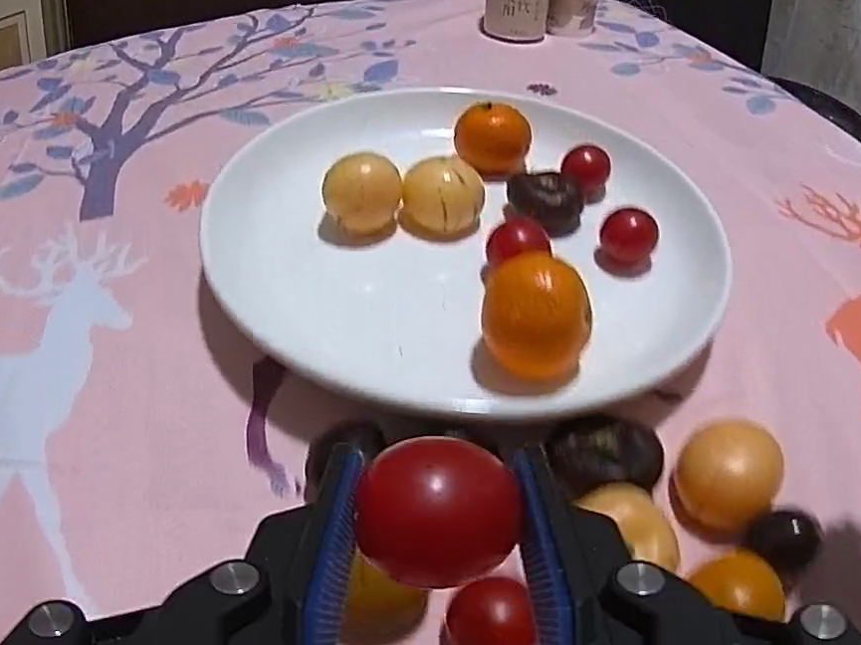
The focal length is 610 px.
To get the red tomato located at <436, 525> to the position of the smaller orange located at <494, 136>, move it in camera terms 1.3 inches to the right, 5.4 inches up and 9.4 inches forward.
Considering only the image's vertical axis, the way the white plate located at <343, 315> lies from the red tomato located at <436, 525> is up.
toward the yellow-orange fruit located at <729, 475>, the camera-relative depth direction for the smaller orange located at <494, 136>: closer
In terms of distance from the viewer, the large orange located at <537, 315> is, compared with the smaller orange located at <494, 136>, closer.
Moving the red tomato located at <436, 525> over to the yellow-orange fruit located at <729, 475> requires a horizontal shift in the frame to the right.
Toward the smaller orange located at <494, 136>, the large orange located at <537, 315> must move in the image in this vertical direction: up.
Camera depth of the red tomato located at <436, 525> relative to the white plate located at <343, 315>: closer.
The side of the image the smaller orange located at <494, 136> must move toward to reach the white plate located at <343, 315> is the left.
